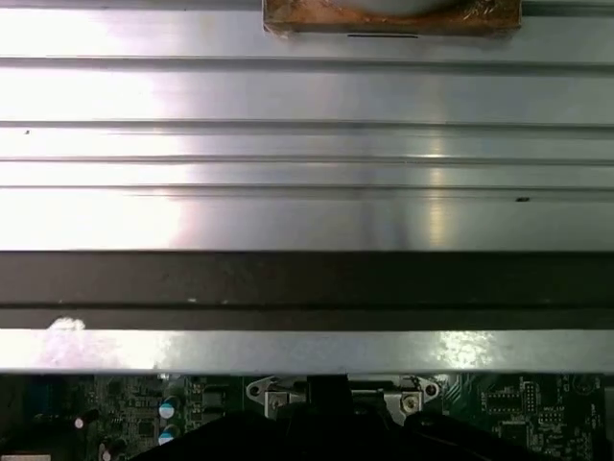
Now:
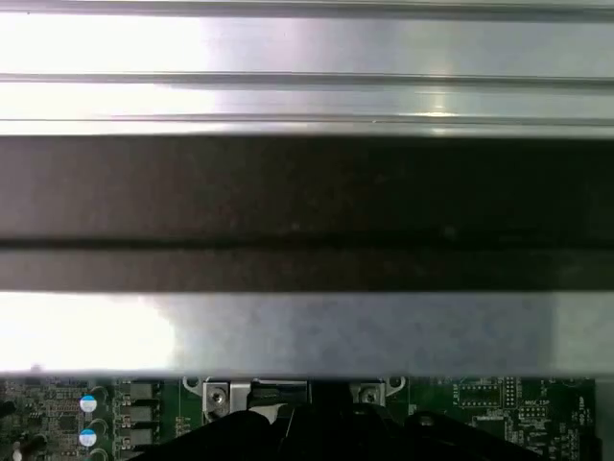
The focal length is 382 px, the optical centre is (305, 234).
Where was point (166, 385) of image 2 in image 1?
[231, 395]
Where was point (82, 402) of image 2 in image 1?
[161, 410]
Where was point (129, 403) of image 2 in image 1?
[199, 411]
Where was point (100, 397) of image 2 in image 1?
[174, 405]
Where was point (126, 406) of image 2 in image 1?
[196, 413]
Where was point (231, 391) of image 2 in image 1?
[290, 399]
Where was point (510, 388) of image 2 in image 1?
[531, 396]
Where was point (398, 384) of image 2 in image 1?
[433, 393]
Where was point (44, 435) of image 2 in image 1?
[124, 439]
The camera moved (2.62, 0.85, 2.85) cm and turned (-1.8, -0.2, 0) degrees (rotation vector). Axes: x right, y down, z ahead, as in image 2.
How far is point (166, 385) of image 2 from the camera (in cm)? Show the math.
Match in image 1: (231, 395)
Lens distortion: small
With the camera's turn undone = (231, 395) rotated by (1.8, 0.2, 0) degrees = (233, 381)
Parallax in x = 233 - 166 = 67 px
Pixels from centre = 233 - 305 = -72 px
Depth = (focal length * move right - pixels from centre * move ahead) / parallax = (382 * 2.62 - (-72) * 2.85) / 67 = (1000.84 - (-205.2)) / 67 = 1206.04 / 67 = 18.0 cm
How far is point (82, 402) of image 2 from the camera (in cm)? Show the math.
Match in image 1: (161, 410)
Lens distortion: small
With the camera's turn undone = (161, 410) rotated by (1.8, 0.2, 0) degrees = (164, 395)
Parallax in x = 164 - 82 = 82 px
Pixels from centre = 164 - 305 = -141 px
Depth = (focal length * move right - pixels from centre * move ahead) / parallax = (382 * 2.62 - (-141) * 2.85) / 82 = (1000.84 - (-401.85)) / 82 = 1402.69 / 82 = 17.1 cm
